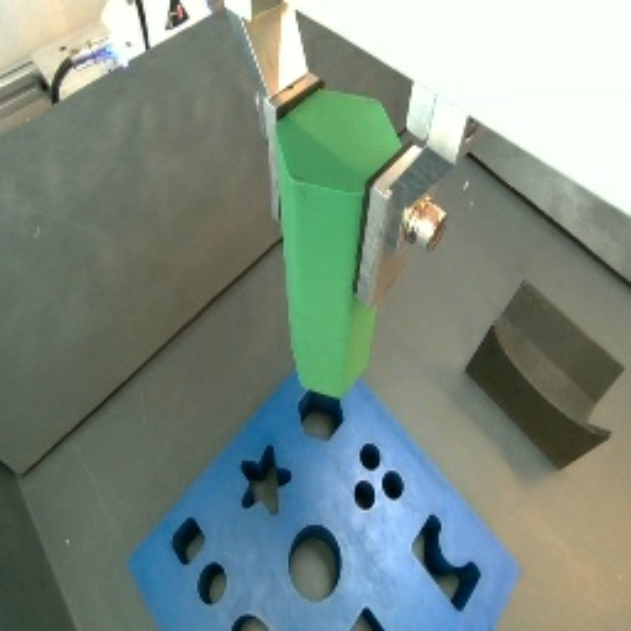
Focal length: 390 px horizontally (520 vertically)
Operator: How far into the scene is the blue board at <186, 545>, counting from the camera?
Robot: about 33.9 cm
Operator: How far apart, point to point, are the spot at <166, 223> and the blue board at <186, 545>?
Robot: about 24.9 cm
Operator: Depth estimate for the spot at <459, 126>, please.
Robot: about 8.9 cm
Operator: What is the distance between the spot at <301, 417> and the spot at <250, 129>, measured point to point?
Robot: about 26.4 cm
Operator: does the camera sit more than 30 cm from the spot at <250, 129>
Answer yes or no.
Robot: yes
